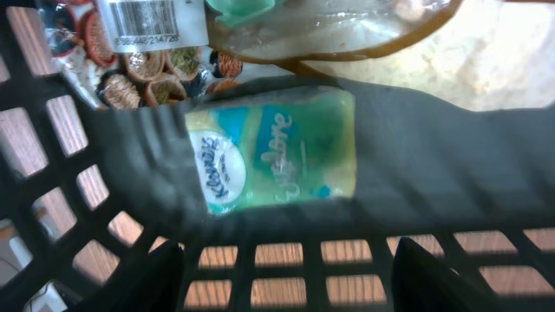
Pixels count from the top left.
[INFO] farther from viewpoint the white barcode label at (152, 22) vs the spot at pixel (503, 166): the spot at pixel (503, 166)
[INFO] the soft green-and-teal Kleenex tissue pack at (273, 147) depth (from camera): 12.3 centimetres
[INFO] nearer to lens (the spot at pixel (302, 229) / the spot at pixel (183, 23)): the spot at pixel (183, 23)
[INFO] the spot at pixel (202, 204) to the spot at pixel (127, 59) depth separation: 5.7 centimetres
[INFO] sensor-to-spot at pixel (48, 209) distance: 11.6 centimetres
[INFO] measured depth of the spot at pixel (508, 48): 11.6 centimetres
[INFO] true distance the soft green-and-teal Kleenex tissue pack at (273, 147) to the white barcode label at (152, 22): 6.7 centimetres
